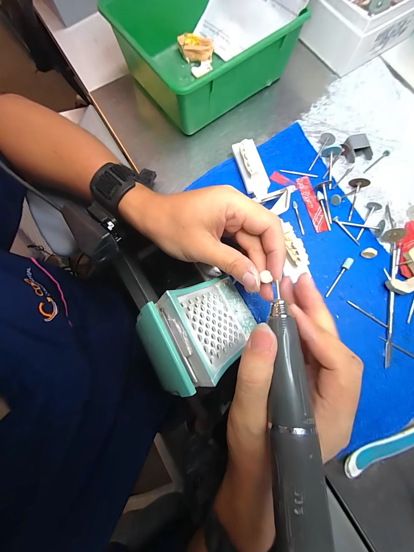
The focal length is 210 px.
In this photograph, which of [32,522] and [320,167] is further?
[320,167]

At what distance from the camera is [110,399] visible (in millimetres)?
288

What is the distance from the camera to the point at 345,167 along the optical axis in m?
0.259

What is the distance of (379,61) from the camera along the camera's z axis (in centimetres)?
29.2

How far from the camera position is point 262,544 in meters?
0.154

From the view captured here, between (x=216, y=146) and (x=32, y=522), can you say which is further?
(x=216, y=146)

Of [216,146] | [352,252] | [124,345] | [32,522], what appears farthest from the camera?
[124,345]

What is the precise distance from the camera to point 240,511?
160mm

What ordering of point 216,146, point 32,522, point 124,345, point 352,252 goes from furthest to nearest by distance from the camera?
point 124,345 > point 216,146 > point 352,252 > point 32,522

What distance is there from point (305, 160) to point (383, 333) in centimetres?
21.0

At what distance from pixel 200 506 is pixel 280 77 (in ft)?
1.598

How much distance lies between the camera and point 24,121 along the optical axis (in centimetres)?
21.7

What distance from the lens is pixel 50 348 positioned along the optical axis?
0.246 m

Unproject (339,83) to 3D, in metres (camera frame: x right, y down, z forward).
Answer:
(0.174, -0.254, 0.283)

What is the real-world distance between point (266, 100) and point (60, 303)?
37.9 cm

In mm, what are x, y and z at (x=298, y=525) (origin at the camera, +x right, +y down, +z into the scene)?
(43, 117, 101)

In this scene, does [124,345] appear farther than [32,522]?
Yes

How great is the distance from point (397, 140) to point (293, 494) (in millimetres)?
373

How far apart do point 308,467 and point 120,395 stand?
266 millimetres

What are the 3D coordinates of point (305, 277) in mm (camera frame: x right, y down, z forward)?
(72, 1, 157)

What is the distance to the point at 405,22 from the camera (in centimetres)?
26.7

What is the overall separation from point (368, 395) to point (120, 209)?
294mm

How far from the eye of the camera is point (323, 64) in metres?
0.291
